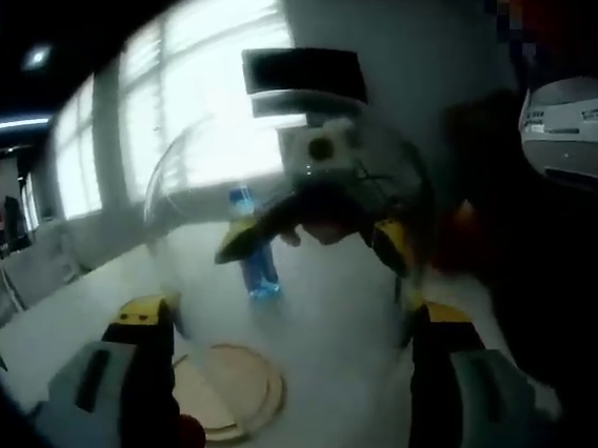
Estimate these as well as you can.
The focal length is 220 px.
Please tell me the depth of the surface at x=244, y=56 as seen from the camera. In centimetres, please. Reply in plain English.
Answer:
The camera sees the surface at x=244, y=56 at a depth of 75.5 cm.
How far are the surface at x=342, y=359 and the surface at x=373, y=319 from each other? In centimetres, please. Reply in plain English.
Answer:
The distance of the surface at x=342, y=359 from the surface at x=373, y=319 is about 9.3 cm.
Is it the case that the surface at x=373, y=319 lies farther from the camera than the surface at x=126, y=117?
Answer:
no
What is the distance between the camera and the surface at x=155, y=80? In centimetres, please. Reply in plain English.
Answer:
The depth at the surface at x=155, y=80 is 124.9 cm.
Camera-to-surface at x=150, y=278 range? In centimetres, please. Reply in plain English.
Answer:
The surface at x=150, y=278 appears at a camera distance of 57.3 cm.
The surface at x=449, y=101 farther than the surface at x=342, y=359 by? In centimetres, please. Reply in plain English.
Answer:
The additional distance from the camera to the surface at x=449, y=101, beyond the surface at x=342, y=359, is 66.2 cm.
The surface at x=126, y=117 and the surface at x=244, y=56: distance? In centimetres, please. Reply in plain English.
Answer:
From the surface at x=126, y=117 to the surface at x=244, y=56 it is 146.9 cm.
